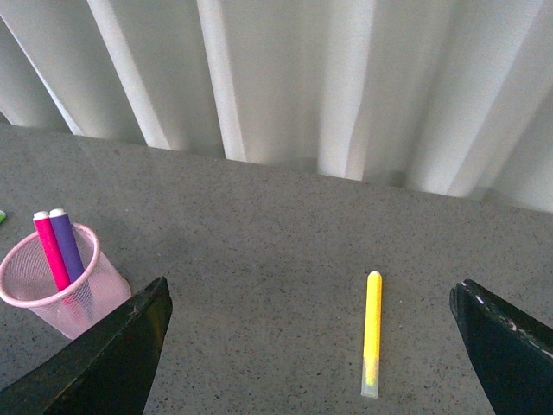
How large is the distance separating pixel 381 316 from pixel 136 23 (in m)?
0.464

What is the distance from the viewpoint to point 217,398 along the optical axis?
1.066 feet

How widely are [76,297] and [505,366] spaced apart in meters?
0.334

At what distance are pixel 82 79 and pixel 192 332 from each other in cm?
45.1

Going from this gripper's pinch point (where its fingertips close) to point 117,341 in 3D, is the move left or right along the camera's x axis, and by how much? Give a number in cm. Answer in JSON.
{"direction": "left", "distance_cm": 4.2}

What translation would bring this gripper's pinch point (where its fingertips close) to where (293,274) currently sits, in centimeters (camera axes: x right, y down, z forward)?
(1.2, 5.3, 31.3)

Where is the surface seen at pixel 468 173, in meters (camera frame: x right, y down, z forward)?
(0.263, -0.052, 0.468)

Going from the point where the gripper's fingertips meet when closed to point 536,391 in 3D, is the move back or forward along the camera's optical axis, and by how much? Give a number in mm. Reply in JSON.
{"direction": "back", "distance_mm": 30}

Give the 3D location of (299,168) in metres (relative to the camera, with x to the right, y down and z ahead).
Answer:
(0.039, -0.075, 0.593)

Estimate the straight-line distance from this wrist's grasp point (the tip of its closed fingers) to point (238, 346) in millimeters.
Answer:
286

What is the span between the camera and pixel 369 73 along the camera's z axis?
1.282 feet

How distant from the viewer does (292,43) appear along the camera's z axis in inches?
17.09

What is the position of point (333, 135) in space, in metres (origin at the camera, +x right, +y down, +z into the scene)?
(0.080, -0.106, 0.478)

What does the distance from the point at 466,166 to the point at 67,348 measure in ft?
1.607

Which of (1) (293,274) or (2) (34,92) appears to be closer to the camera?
(1) (293,274)

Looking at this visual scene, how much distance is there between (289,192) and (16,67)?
0.522 meters

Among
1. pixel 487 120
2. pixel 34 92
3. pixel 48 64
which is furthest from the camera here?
pixel 34 92

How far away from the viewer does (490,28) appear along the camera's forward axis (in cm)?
33.6

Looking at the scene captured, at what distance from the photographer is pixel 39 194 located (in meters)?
0.534

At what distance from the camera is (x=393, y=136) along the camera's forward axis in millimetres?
499

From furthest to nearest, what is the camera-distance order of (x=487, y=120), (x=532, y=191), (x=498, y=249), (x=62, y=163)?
(x=62, y=163)
(x=532, y=191)
(x=498, y=249)
(x=487, y=120)

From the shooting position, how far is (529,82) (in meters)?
0.374

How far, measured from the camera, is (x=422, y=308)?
37.6cm

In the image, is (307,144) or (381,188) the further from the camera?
(307,144)

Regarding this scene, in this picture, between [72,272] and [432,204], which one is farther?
[432,204]

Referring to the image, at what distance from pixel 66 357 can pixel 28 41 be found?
60.3 centimetres

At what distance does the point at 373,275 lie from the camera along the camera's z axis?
394 millimetres
